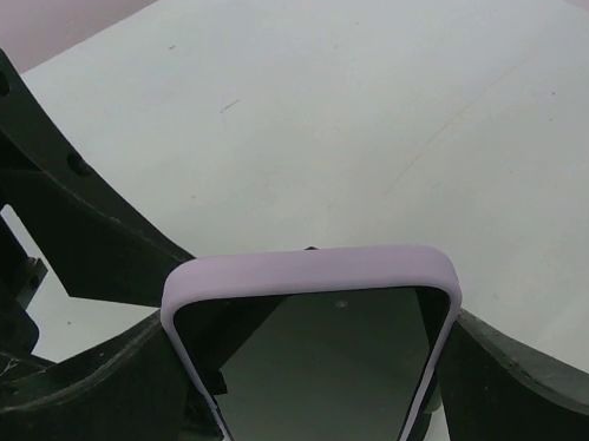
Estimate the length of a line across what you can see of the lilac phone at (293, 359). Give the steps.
True span ≈ 7.0 cm
Opposite edges: (185, 365), (439, 352)
Span in pixels = √((439 - 185)² + (365 - 352)²) = 254 px
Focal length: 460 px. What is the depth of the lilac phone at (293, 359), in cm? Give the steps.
Distance = focal length · true span / span in pixels = 460 · 7.0 / 254 = 12.7 cm
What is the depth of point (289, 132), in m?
0.472
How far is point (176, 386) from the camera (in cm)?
12.6
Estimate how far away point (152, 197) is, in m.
0.446
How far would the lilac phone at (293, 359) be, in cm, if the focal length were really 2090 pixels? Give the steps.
Distance = focal length · true span / span in pixels = 2090 · 7.0 / 254 = 57.6 cm
